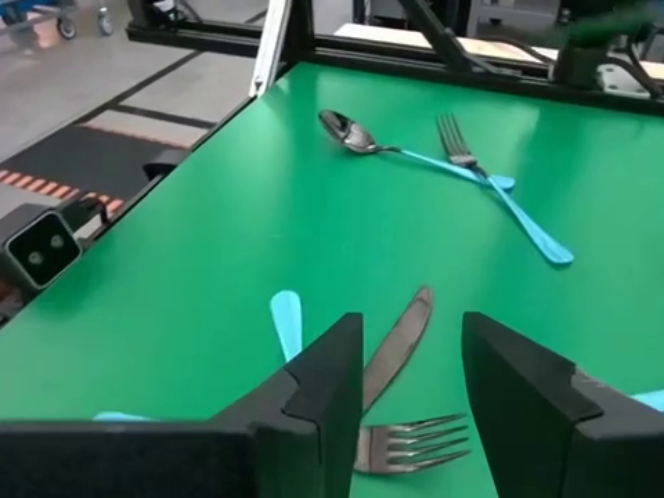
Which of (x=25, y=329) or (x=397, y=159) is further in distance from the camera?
(x=397, y=159)

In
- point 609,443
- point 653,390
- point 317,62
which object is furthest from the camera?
point 317,62

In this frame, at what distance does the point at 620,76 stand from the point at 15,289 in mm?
631

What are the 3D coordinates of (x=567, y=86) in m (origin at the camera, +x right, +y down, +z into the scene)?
(0.281, -0.194, 0.506)

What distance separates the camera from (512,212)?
0.373 meters

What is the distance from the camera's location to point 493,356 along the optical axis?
8.2 centimetres

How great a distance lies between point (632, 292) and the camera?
30.4 cm

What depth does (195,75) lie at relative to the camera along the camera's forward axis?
248.1 cm

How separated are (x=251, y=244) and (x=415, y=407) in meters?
0.179

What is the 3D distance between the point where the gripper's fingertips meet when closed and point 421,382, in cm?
17.0

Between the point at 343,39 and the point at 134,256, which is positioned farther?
the point at 343,39

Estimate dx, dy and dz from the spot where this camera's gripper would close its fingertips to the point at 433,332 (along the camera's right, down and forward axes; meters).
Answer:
(0.047, 0.036, 0.181)

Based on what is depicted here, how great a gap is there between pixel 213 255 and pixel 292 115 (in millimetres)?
222

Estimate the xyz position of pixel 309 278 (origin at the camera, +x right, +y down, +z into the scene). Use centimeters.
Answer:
(-1.6, 2.2, 32.7)

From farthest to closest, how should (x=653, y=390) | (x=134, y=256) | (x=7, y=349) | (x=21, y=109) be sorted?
1. (x=21, y=109)
2. (x=134, y=256)
3. (x=7, y=349)
4. (x=653, y=390)

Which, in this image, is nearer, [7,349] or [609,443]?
[609,443]

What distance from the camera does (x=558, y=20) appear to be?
0.485 meters

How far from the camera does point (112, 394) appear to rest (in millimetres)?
268

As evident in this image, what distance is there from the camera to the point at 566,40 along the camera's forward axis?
0.487 metres

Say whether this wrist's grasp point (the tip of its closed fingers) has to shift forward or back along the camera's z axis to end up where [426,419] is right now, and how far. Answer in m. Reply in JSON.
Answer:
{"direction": "forward", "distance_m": 0.139}

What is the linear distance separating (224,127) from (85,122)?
1.973 m

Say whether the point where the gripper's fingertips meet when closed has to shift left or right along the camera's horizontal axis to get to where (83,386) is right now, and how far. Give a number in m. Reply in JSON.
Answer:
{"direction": "left", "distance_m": 0.165}

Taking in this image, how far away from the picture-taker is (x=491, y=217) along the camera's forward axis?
36.8 centimetres

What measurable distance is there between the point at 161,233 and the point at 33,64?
290.6 centimetres

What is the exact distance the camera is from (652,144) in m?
0.442

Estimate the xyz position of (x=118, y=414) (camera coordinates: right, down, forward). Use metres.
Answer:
(-0.118, 0.092, 0.258)

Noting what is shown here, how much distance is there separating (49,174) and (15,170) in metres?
0.148
